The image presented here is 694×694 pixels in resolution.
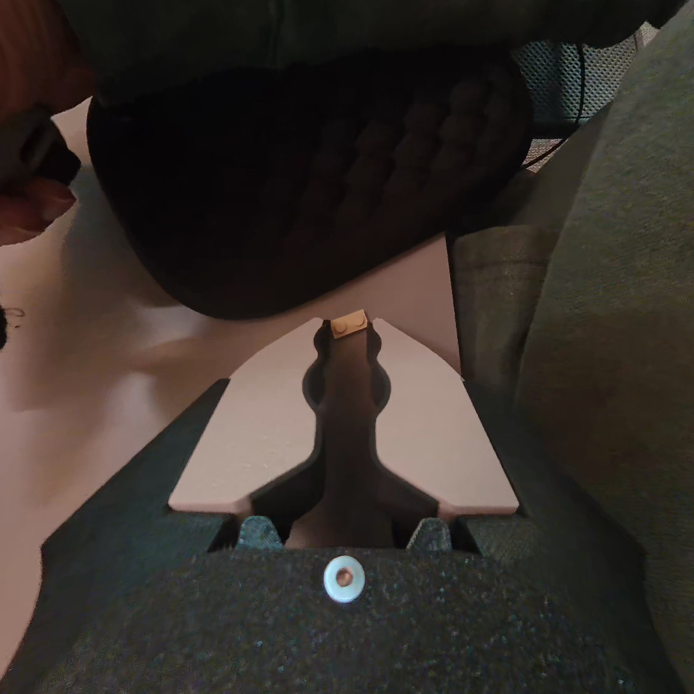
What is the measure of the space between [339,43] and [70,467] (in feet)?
0.621

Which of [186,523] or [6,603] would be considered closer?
[186,523]

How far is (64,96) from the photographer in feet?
0.317

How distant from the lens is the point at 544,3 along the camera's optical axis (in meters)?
0.123

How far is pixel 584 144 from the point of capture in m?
0.140

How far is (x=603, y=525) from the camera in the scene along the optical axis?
6.0cm

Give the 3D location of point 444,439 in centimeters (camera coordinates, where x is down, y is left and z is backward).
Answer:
(2.1, -2.2, -7.6)

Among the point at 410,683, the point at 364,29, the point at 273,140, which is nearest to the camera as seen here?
the point at 410,683

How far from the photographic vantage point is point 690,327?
0.214 ft

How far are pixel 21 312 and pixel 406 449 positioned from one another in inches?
6.67

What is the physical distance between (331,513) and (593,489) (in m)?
0.093

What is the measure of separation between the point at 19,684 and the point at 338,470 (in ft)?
0.347

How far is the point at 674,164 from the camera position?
6.6cm

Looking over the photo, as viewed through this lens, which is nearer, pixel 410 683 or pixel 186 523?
pixel 410 683

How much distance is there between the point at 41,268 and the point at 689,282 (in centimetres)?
21.4

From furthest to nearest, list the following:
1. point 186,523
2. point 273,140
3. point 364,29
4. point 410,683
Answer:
1. point 273,140
2. point 364,29
3. point 186,523
4. point 410,683

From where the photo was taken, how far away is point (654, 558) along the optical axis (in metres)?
0.075

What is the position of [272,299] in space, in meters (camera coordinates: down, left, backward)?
(-0.019, 0.031, -0.137)

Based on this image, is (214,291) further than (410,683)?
Yes

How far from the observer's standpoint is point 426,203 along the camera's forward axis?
13.5cm

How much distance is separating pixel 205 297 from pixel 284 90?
0.089 meters

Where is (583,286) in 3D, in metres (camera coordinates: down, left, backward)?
(-0.017, -0.064, -0.091)

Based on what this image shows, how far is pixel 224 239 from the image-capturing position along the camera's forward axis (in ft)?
0.425
